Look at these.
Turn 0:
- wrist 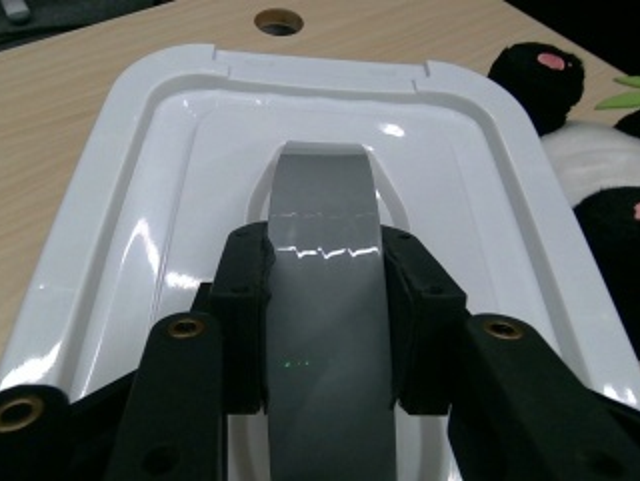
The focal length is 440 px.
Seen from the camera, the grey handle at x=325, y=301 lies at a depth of 0.090 metres.
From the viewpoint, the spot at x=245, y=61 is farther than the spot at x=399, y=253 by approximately 0.090 metres.
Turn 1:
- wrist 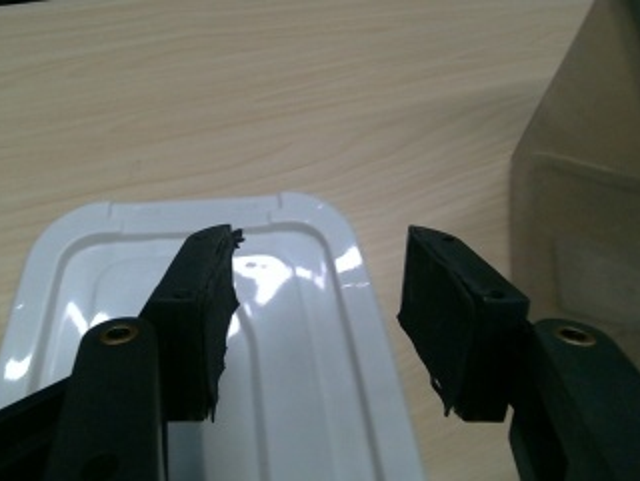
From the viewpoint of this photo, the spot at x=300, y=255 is 0.229 metres away.
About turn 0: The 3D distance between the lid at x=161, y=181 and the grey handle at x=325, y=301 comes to 0.089 metres.
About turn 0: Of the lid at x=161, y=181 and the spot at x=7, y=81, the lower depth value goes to the lid at x=161, y=181.
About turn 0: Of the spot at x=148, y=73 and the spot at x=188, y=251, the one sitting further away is the spot at x=148, y=73.
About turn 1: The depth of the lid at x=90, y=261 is 0.212 metres.
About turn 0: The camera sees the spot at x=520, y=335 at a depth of 0.072 metres.
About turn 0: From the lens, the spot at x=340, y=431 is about 0.085 metres away.
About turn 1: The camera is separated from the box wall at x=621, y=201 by 0.174 metres.
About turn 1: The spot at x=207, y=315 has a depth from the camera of 0.076 metres.
